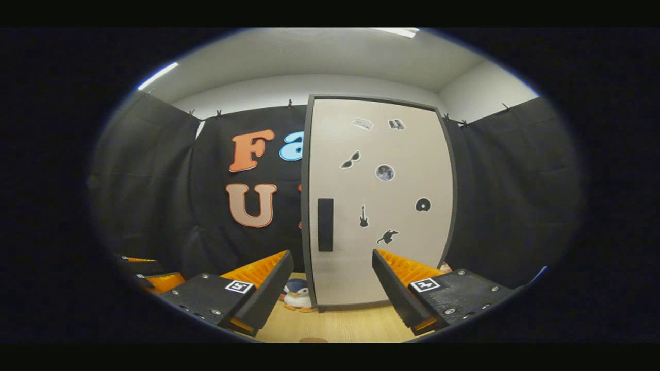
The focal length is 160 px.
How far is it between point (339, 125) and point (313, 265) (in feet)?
1.299

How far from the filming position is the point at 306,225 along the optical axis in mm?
349

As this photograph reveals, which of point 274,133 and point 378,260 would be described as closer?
point 378,260

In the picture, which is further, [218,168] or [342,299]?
[218,168]

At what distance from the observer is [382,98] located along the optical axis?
1.050ft

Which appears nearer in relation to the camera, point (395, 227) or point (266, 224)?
point (395, 227)

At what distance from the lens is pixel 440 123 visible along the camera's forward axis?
0.312 m

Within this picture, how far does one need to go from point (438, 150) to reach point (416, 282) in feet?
1.319

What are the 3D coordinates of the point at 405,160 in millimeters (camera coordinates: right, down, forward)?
(179, -102, 333)

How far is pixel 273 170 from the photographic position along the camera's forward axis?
0.830 meters

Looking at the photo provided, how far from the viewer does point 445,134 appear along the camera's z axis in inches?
12.23

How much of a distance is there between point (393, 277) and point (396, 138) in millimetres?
353

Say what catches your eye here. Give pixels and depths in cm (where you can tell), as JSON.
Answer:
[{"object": "tall cabinet", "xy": [379, 206], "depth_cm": 34.3}, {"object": "plush", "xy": [298, 296]}]

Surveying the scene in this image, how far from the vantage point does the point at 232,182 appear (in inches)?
31.32

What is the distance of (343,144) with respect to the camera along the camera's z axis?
0.340m

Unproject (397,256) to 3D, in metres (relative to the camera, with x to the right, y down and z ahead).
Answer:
(0.061, 0.060, 0.123)

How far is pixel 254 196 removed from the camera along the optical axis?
819 mm
